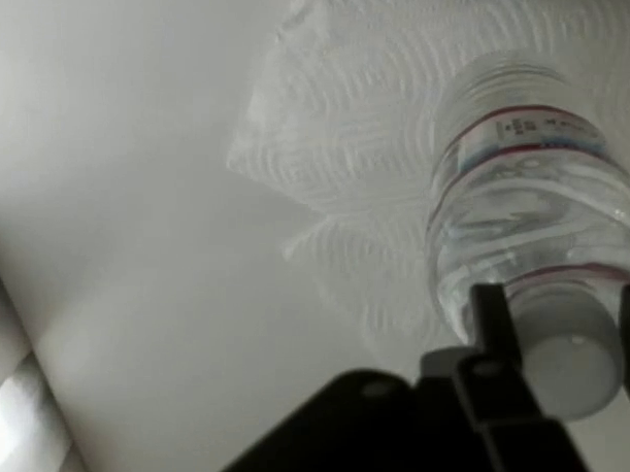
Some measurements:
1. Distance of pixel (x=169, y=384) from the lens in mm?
around 540 mm
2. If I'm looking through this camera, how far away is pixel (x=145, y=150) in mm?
around 460 mm
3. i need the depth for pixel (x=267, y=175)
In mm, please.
around 448 mm
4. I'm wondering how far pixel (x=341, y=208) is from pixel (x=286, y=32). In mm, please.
around 104 mm
